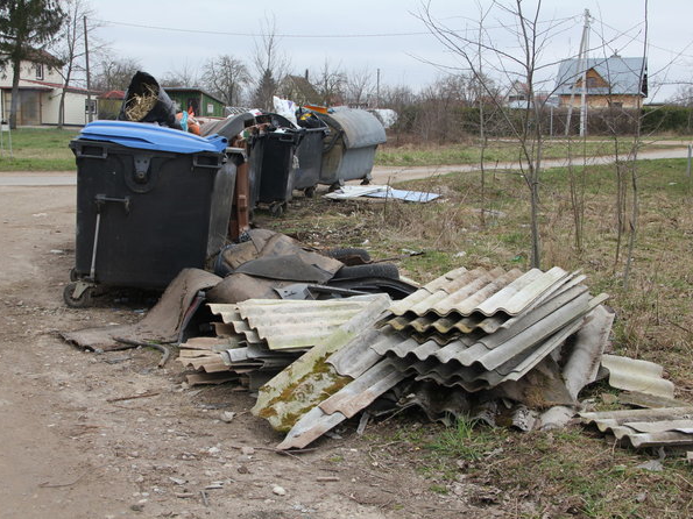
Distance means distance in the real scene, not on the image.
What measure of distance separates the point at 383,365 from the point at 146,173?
3.09m

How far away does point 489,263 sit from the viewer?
841 centimetres

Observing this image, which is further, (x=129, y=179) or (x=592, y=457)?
(x=129, y=179)

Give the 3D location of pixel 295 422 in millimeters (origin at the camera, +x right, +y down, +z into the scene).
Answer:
(-271, 867, 4196)

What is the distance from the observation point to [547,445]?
388 centimetres

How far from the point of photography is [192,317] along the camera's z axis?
5.89m

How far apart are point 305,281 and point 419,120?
2614cm

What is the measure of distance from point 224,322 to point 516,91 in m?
3.88

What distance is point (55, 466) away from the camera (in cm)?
371

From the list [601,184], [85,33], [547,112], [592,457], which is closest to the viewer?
[592,457]

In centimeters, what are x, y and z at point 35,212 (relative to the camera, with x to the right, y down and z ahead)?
(-476, -72, 1214)

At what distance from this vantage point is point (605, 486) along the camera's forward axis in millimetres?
3462

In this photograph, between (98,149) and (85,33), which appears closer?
(98,149)

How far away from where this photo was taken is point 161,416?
4.49m

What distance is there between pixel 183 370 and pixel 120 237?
184 centimetres

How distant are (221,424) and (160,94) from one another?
4539 millimetres

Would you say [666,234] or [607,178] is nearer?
[666,234]

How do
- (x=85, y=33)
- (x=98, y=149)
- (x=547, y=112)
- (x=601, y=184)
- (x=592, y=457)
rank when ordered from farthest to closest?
(x=85, y=33) → (x=601, y=184) → (x=547, y=112) → (x=98, y=149) → (x=592, y=457)

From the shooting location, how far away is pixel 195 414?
4528 mm

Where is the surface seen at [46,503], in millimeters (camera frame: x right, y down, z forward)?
(-1269, 1030, 3345)

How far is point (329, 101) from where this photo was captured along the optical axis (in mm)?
31329

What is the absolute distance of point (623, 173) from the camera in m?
9.84

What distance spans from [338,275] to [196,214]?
1305 millimetres
